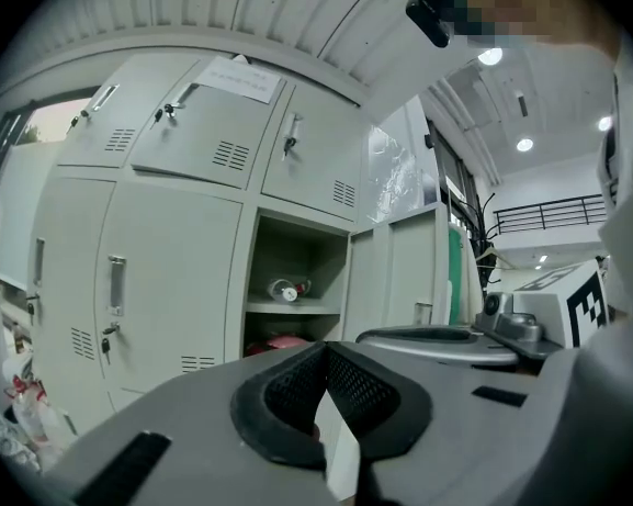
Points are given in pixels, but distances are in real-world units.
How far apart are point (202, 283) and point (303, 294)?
41.7 cm

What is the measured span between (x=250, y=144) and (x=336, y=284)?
0.470 meters

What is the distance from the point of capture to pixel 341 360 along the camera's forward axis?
8.0 centimetres

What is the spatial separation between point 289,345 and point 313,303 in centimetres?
14.6

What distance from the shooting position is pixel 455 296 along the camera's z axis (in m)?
0.770

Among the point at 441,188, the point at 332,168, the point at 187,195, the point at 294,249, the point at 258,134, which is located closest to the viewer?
the point at 187,195

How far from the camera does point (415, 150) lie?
4.917 feet

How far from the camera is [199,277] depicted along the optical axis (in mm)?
276

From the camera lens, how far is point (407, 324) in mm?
240

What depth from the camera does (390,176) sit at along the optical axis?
2.165ft

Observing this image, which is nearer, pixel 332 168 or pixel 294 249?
pixel 332 168

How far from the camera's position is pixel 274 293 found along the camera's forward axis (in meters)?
0.419

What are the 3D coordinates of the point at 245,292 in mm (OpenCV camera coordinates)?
(-147, 80, 321)

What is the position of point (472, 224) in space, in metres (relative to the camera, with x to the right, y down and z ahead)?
(3.626, -0.713, 2.960)

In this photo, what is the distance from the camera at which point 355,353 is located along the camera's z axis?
0.267 feet

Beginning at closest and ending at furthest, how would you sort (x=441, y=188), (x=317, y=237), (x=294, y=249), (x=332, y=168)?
(x=332, y=168) → (x=317, y=237) → (x=294, y=249) → (x=441, y=188)

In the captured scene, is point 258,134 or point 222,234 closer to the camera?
point 222,234

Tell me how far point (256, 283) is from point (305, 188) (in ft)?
1.475

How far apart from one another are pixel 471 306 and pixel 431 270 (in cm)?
85.9

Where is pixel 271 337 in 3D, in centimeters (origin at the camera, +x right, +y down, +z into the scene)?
(-14.6, 26.9, 48.6)

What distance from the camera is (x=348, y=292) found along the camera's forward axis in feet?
1.349

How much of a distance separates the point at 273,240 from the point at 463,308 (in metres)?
1.099

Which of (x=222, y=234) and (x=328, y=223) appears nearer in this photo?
(x=222, y=234)
